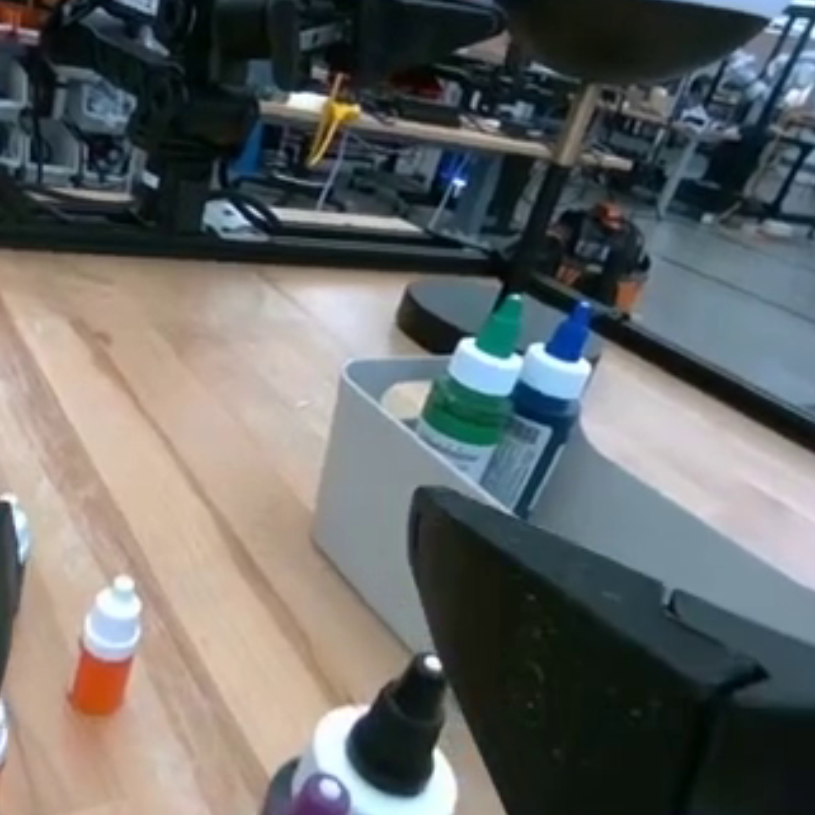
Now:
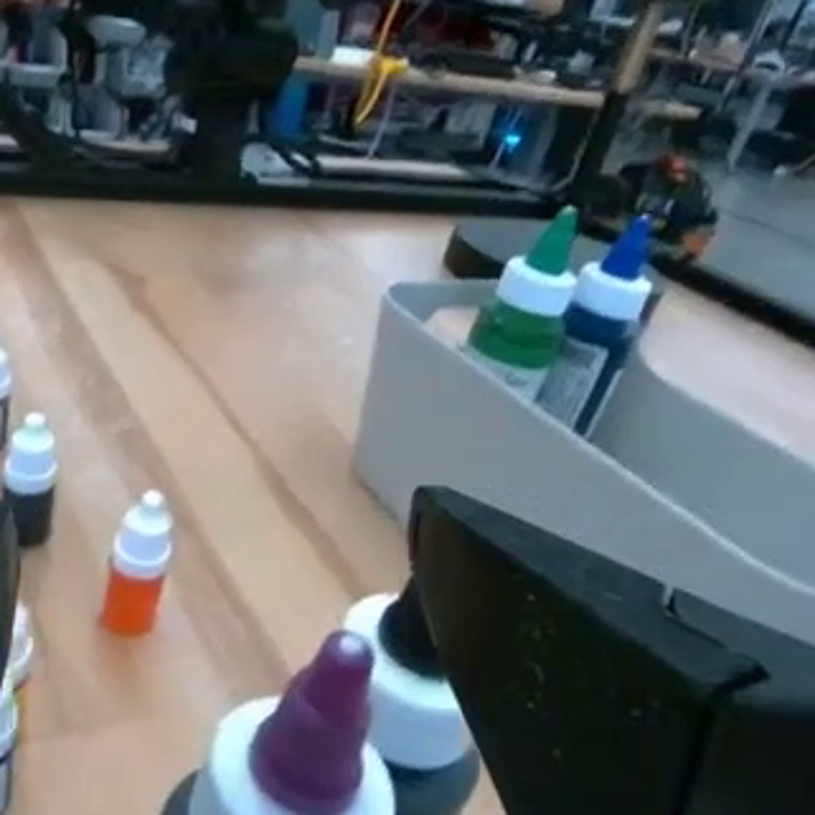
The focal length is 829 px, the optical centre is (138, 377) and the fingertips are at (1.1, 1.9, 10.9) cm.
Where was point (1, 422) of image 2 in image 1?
out of view
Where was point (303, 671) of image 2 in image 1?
[282, 804]
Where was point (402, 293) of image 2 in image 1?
[359, 370]
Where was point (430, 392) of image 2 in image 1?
[383, 467]
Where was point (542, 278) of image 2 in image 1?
[490, 360]
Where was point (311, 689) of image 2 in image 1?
out of view
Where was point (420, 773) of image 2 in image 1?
out of view
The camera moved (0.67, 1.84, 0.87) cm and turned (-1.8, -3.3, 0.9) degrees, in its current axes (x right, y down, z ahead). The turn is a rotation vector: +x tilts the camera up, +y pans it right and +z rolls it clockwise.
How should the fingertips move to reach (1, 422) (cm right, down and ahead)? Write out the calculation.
In image 1: out of view, so can't triangulate
Estimated depth ≈ 33.4 cm
Right of the camera = (x − centre x) × depth ÷ focal length = (1 − 138) × 33.4 ÷ 829 = -5.5 cm
Down from the camera = (y − centre y) × depth ÷ focal length = (422 − 377) × 33.4 ÷ 829 = 1.8 cm
From the fingertips = (right, down, depth) − fingertips = (-5.5, 1.8, 33.4) − (1.1, 1.9, 10.9) = (-6.6, -0.1, 22.5) cm
Between the fingers? no
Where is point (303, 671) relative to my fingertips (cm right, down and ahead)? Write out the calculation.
In image 1: (282, 804)
Lens distortion: small
With the camera's turn undone = (282, 804) rotated by (1.8, 3.3, -0.9) degrees = (336, 774)
Parallax in y = 774 − 671 = 103 px
Pixels from centre = 774 − 377 = 397 px
Depth = (focal length × move down − pixels from centre × move ahead) ÷ parallax = (829 × 1.84 − 397 × 0.87) ÷ 103 = (1525.36 − 345.39) ÷ 103 = 1179.97 ÷ 103 = 11.5 cm
Right of the camera = (x − centre x) × depth ÷ focal length = (303 − 138) × 11.5 ÷ 829 = 2.3 cm
Down from the camera = (y − centre y) × depth ÷ focal length = (671 − 377) × 11.5 ÷ 829 = 4.1 cm
From the fingertips = (right, down, depth) − fingertips = (2.3, 4.1, 11.5) − (1.1, 1.9, 10.9) = (1.2, 2.2, 0.6) cm
Between the fingers? no
